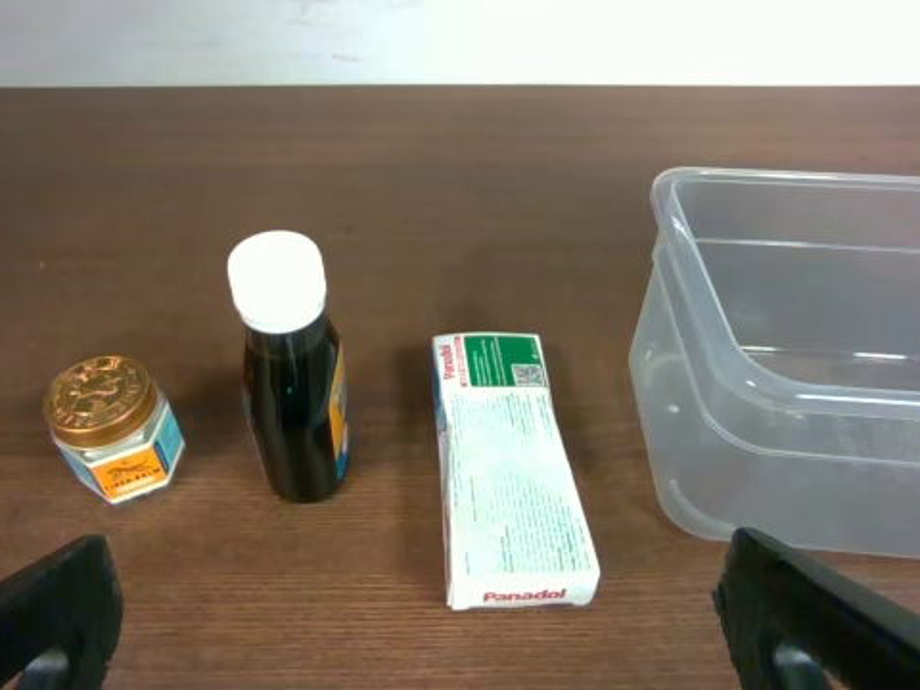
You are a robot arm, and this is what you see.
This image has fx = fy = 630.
> So which is further, the small gold-lidded jar or the white cap?
small gold-lidded jar
> need width of the white cap
Answer in mm. Just the number.
29
> Please report the distance between the lens and the container at pixel (834, 345). Answer in mm. Just the number.
324
> Measure the small gold-lidded jar for me, longest side. Answer in mm. Just the number.
58
